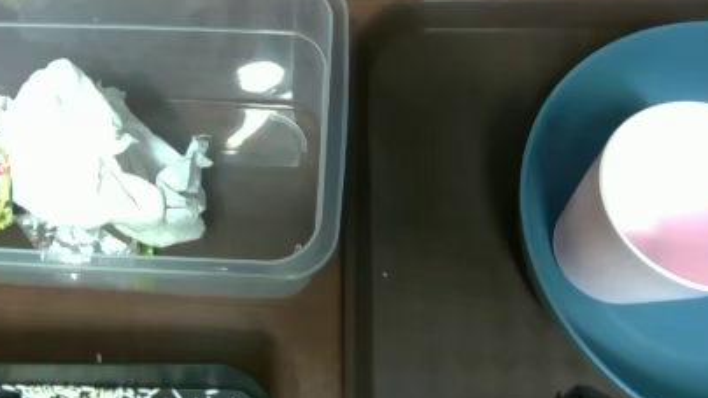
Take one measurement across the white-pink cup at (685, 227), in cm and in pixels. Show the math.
True size ≈ 7.5 cm
Edges: (673, 104), (692, 296)
Apparent size = √((692 − 673)² + (296 − 104)²) = 193 px
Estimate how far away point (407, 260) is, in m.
0.298
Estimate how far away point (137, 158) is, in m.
0.257
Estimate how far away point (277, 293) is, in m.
0.285
